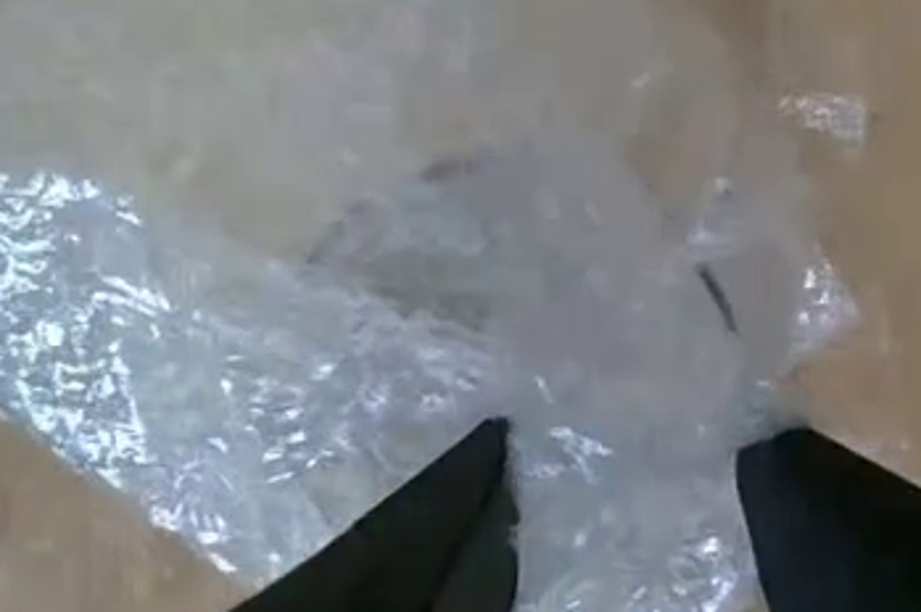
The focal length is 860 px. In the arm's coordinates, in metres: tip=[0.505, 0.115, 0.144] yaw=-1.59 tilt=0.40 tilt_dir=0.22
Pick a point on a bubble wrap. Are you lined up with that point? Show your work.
Bubble wrap: at (310, 238)
Spot straight below the gripper: (641, 390)
Gap right in the picture ≈ -0.102 m
Gap up in the picture ≈ 0.046 m
Picture right, in the arm's axes = (cos(yaw), sin(yaw)) = (cos(-1.59), sin(-1.59)) = (-0.019, -1.000)
Picture up, in the arm's axes = (-sin(yaw), cos(yaw)) = (1.000, -0.019)
Move = gap right × picture right + gap up × picture up = -0.102 × (-0.019, -1.000) + 0.046 × (1.000, -0.019) = (0.048, 0.101) m
New position = tip + move = (0.505, 0.115) + (0.048, 0.101) = (0.553, 0.216) m
Distance to move = √(0.048² + 0.101²) = 0.112 m
Lined up (within 0.02 m)? 0.112 ≥ 0.02, so no
